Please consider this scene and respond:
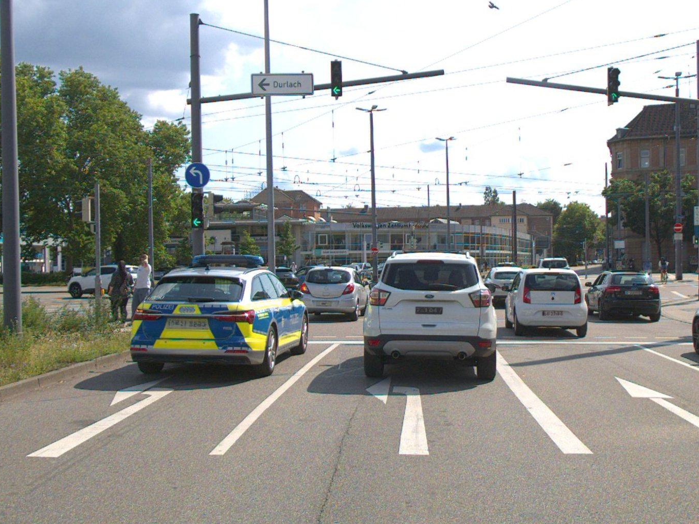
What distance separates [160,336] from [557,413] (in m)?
4.99

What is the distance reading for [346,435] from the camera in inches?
297

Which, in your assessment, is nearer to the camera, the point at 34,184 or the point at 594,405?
the point at 594,405

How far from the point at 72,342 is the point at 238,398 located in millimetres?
5133

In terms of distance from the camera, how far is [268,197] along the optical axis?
2752cm

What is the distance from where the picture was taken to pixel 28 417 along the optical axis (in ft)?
27.8

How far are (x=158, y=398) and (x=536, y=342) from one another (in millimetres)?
9318

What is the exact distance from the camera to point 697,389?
10.4 meters

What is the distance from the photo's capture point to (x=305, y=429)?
25.5 feet

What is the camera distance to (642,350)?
1539 centimetres

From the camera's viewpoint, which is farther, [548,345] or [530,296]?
[530,296]

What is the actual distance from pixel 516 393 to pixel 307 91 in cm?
1191

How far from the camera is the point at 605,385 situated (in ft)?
35.2

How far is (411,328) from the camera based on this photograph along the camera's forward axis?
412 inches

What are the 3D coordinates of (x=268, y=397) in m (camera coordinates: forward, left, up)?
(9.83, 0.96, -1.52)

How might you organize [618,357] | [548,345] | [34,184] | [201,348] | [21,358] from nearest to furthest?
[201,348] < [21,358] < [618,357] < [548,345] < [34,184]

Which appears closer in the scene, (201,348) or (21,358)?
(201,348)

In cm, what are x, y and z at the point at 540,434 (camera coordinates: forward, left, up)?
(761, -176, -152)

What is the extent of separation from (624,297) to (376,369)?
14696 mm

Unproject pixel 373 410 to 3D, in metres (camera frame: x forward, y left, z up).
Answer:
(8.82, -0.26, -1.50)

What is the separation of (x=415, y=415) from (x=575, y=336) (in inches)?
428

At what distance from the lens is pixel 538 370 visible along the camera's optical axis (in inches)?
486

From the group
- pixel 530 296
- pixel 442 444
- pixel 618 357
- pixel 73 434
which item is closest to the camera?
pixel 442 444
